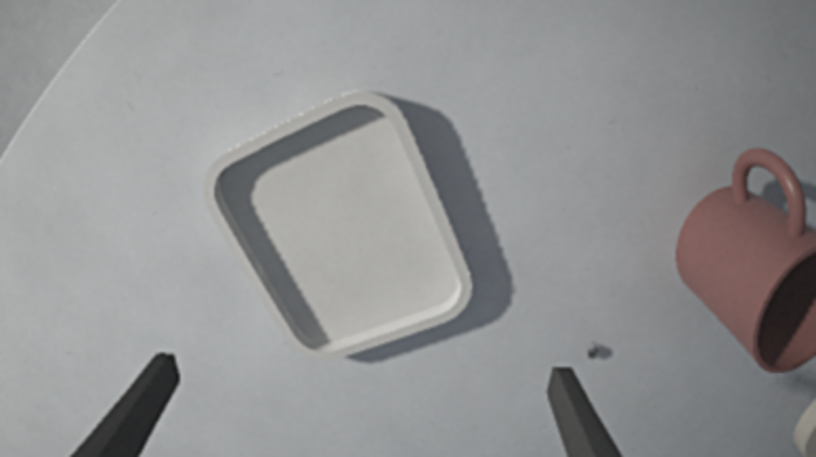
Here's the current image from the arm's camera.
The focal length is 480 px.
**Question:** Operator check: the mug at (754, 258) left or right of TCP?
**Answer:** right

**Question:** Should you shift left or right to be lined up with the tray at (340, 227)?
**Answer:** left

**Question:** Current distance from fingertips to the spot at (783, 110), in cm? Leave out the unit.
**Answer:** 29.7

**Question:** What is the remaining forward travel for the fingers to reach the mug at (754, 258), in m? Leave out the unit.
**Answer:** 0.079

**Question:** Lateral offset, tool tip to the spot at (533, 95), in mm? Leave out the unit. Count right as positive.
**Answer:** 78

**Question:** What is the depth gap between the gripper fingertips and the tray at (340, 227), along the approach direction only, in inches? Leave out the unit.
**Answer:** 5.7

